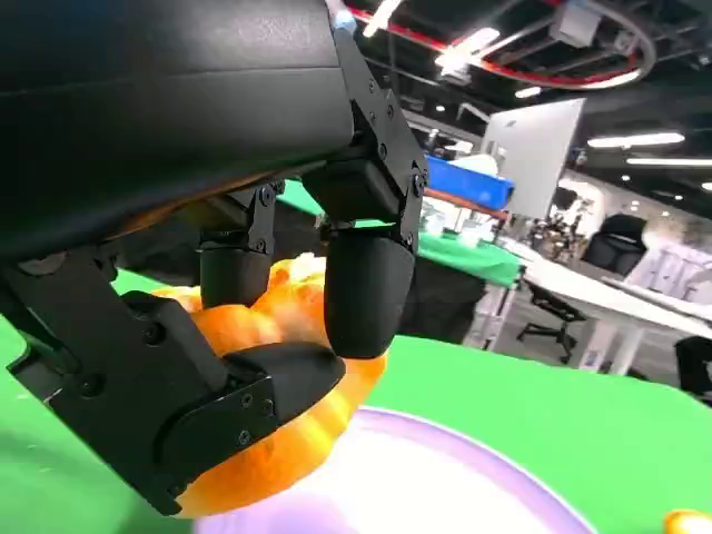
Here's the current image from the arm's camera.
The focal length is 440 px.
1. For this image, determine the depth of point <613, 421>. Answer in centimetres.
I'd say 44.7 centimetres.
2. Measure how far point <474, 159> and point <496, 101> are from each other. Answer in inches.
Approximately 214.4 inches.
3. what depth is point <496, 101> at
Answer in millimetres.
I'd say 5930 millimetres.
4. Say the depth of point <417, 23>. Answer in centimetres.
It's 540.4 centimetres away.
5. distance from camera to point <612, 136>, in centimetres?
The camera is 507.2 centimetres from point <612, 136>.
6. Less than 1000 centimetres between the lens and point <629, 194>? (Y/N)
Y
